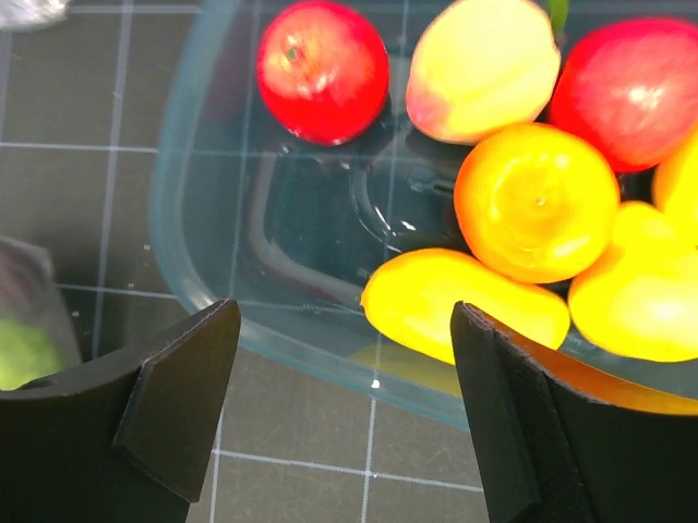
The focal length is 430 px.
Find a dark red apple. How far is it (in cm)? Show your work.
Pixel: (323, 70)
Edges: (257, 73), (388, 73)
Size in the image = 388 − 257 = 131 px
Real size ≈ 7.5 cm
Depth = focal length × real size / size in the image = 430 × 7.5 / 131 = 24.6 cm
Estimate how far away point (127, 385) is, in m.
0.08
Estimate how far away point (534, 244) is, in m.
0.22
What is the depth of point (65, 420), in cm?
6.0
